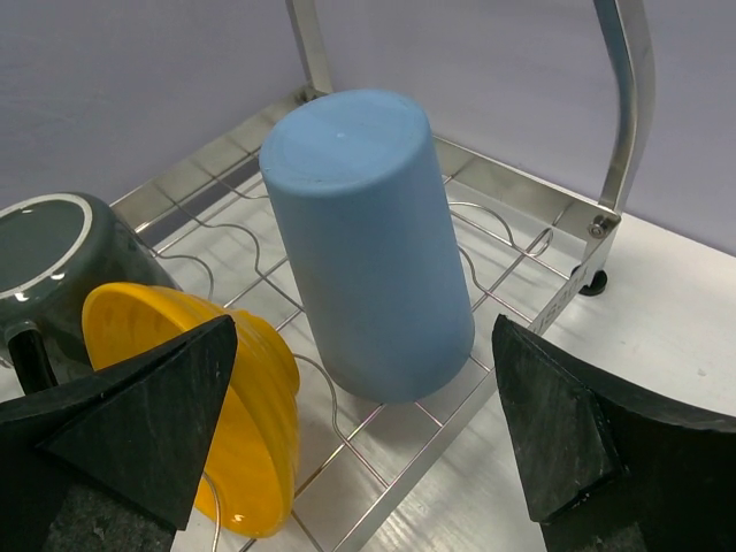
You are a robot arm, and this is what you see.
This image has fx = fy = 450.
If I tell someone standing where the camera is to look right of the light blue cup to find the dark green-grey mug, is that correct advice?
No.
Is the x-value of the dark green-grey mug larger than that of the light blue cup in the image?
No.
